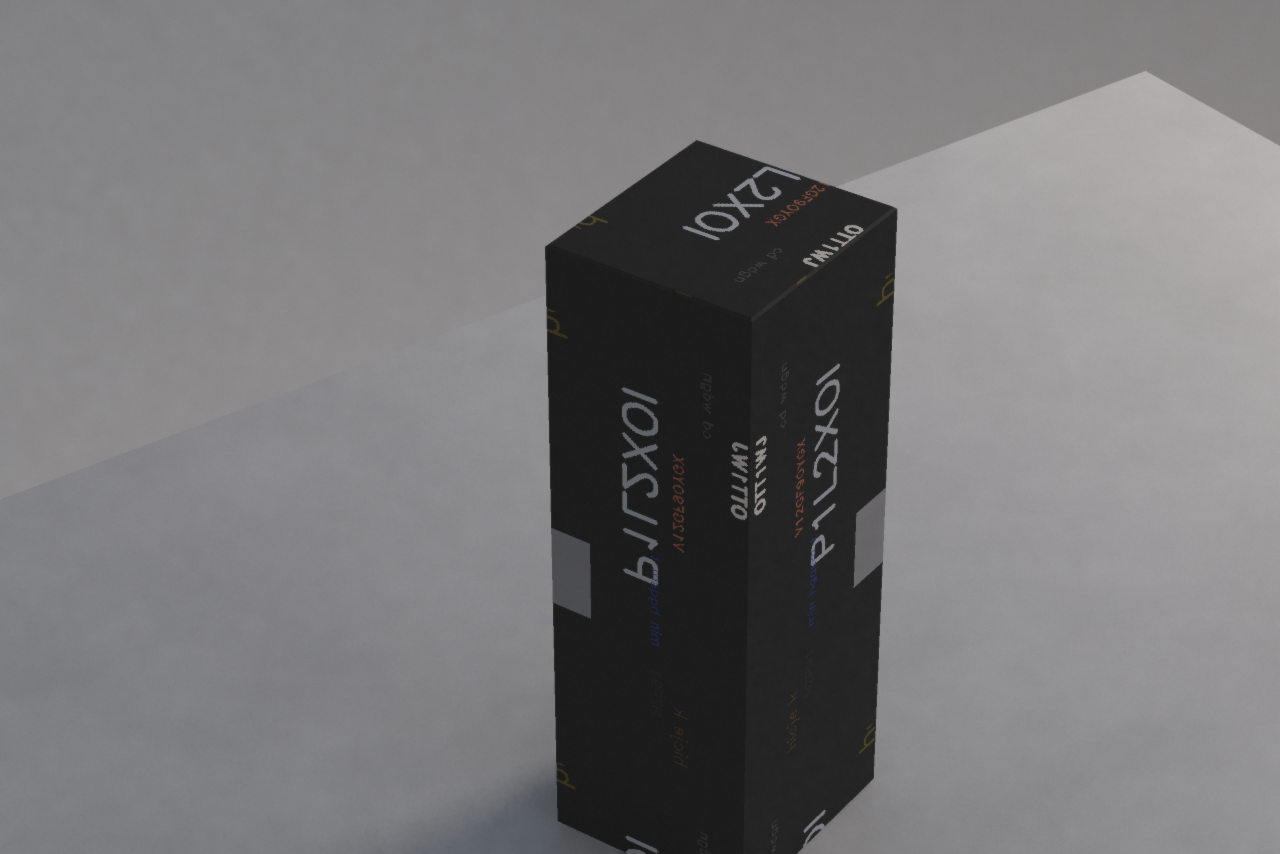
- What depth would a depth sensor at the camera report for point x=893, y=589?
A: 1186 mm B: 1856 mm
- A
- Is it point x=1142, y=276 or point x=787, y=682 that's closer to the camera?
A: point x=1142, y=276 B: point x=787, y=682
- B
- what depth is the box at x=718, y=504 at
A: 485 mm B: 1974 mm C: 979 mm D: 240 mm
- C
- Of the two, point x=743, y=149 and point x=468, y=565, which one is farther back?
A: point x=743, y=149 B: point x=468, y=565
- A
